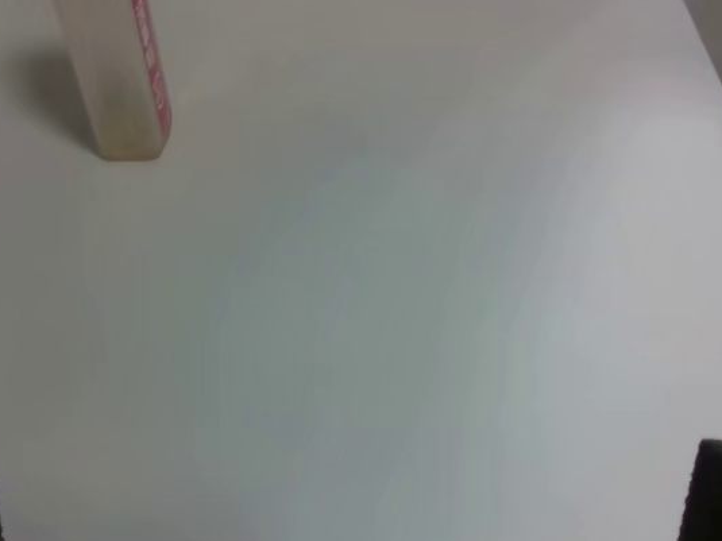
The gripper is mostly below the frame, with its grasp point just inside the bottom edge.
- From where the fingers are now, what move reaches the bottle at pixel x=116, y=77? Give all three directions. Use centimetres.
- Left by 11.6 cm, up by 2.8 cm, forward by 36.8 cm.
